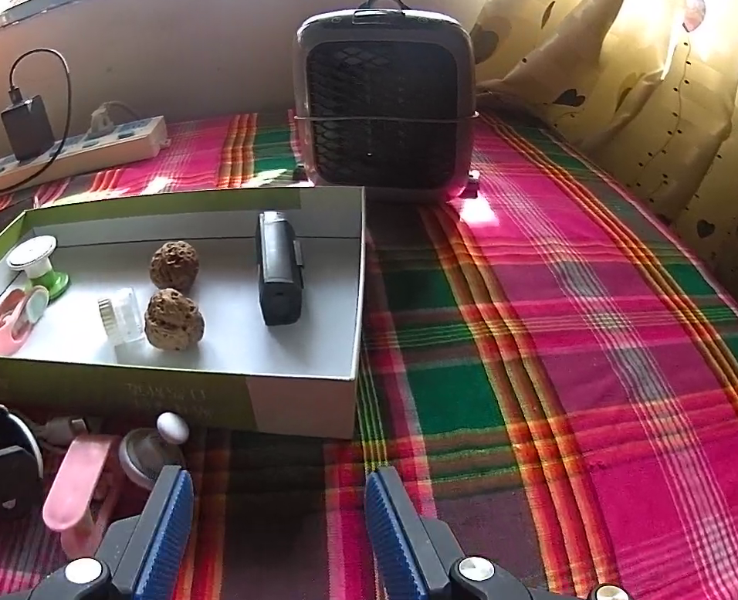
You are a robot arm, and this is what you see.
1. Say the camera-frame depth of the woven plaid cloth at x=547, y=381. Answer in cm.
20.8 centimeters.
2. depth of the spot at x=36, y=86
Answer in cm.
48.7 centimeters.
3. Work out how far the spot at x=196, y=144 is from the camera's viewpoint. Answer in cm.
45.5 centimeters.
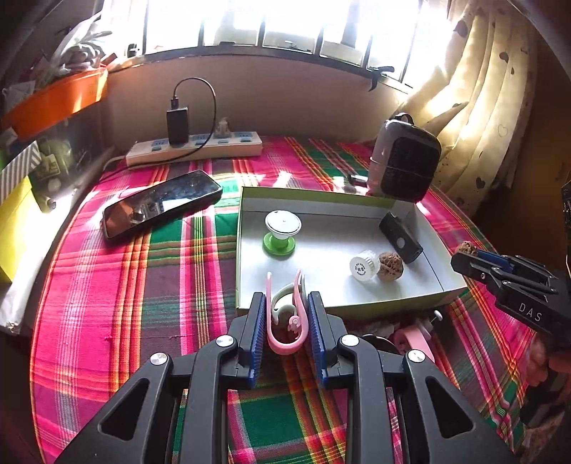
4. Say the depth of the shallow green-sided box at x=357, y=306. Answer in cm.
15.2 centimeters.
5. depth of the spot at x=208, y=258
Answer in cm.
20.6 centimeters.
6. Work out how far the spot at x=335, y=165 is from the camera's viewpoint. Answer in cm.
40.5 centimeters.
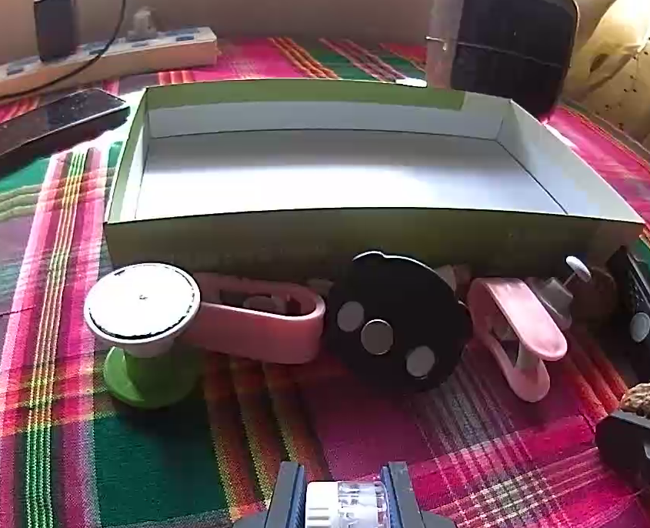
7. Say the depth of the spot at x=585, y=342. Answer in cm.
17.8 centimeters.
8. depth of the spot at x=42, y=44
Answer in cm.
35.7 centimeters.
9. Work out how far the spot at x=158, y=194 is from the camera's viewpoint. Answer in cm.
22.2 centimeters.
